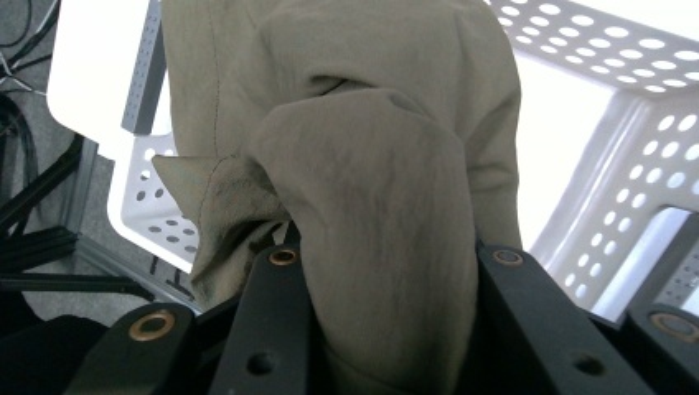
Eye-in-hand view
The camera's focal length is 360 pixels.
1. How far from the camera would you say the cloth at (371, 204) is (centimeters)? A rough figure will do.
7cm.
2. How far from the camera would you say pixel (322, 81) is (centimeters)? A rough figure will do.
8cm.
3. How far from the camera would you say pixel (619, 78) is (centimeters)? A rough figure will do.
20cm.
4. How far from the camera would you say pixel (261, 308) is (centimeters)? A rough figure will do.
6cm.
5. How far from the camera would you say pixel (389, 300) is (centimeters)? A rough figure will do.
7cm.
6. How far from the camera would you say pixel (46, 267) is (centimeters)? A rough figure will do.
120cm.
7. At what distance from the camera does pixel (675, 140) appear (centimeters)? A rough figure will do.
18cm.
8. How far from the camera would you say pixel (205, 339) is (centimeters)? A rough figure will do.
7cm.
